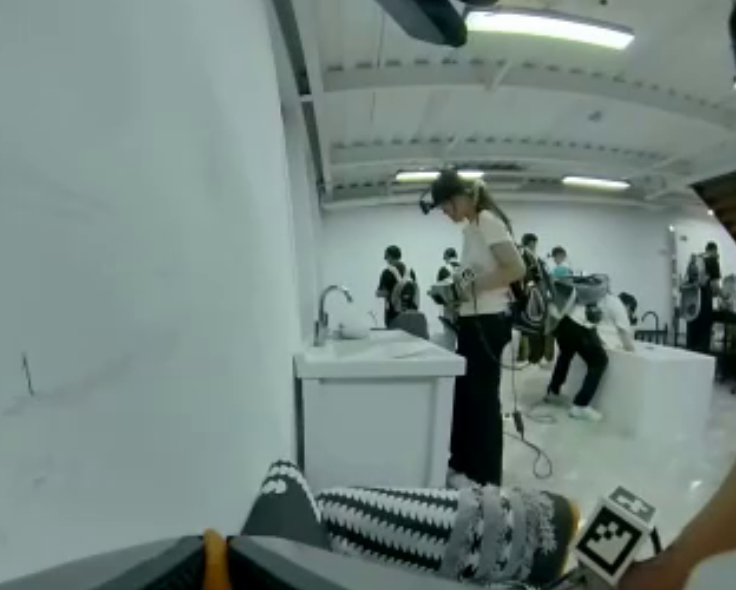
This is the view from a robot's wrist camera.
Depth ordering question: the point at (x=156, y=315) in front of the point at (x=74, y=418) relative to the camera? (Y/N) N
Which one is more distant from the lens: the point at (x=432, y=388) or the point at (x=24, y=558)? The point at (x=432, y=388)
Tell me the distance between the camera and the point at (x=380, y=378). Around 110.1 cm
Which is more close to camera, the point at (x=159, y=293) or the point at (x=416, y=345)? The point at (x=159, y=293)
